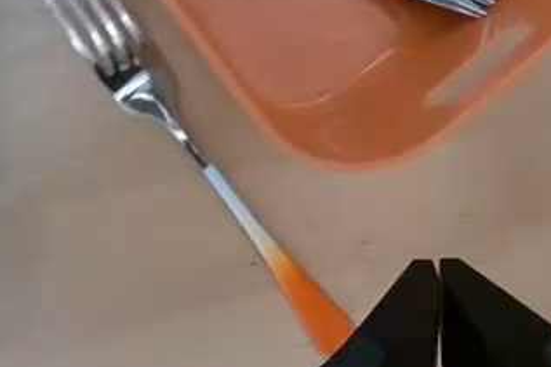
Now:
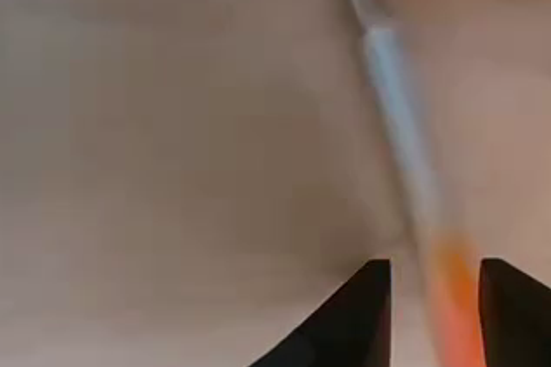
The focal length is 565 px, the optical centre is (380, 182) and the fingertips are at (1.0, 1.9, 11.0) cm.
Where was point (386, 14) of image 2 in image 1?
[211, 157]
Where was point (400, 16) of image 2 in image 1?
[218, 156]
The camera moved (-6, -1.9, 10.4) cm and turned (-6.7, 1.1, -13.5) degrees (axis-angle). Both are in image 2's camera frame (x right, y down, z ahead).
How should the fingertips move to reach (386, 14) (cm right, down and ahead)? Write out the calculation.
Match in image 1: (211, 157)
Lens distortion: small
Without the rotation = (211, 157) rotated by (6.7, -1.1, 13.5) degrees = (215, 49)
Shift in x = 215 - 386 = -171 px
Pixels from centre = 215 - 380 = -165 px
Depth = (focal length · move right - pixels from centre · move ahead) / shift = (565 · (-6) - (-165) · 10.4) / (-171) = (-3390 - (-1716)) / (-171) = -1674 / (-171) = 9.8 cm
Right of the camera = (x - centre x) · depth / focal length = (386 - 380) · 9.8 / 565 = 0.1 cm
Down from the camera = (y - centre y) · depth / focal length = (14 - 182) · 9.8 / 565 = -2.9 cm
From the fingertips = (right, down, depth) - fingertips = (0.1, -2.9, 9.8) - (1.0, 1.9, 11.0) = (-0.9, -4.8, -1.2) cm
Between the fingers? no
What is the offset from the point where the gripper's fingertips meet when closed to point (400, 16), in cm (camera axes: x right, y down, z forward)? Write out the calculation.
Match in image 1: (218, 156)
Lens distortion: small
Without the rotation = (218, 156) rotated by (6.7, -1.1, 13.5) degrees = (222, 50)
Shift in x = 222 - 400 = -178 px
Pixels from centre = 222 - 380 = -158 px
Depth = (focal length · move right - pixels from centre · move ahead) / shift = (565 · (-6) - (-158) · 10.4) / (-178) = (-3390 - (-1643.2)) / (-178) = -1746.8 / (-178) = 9.8 cm
Right of the camera = (x - centre x) · depth / focal length = (400 - 380) · 9.8 / 565 = 0.3 cm
Down from the camera = (y - centre y) · depth / focal length = (16 - 182) · 9.8 / 565 = -2.9 cm
From the fingertips = (right, down, depth) - fingertips = (0.3, -2.9, 9.8) - (1.0, 1.9, 11.0) = (-0.7, -4.8, -1.2) cm
Between the fingers? no
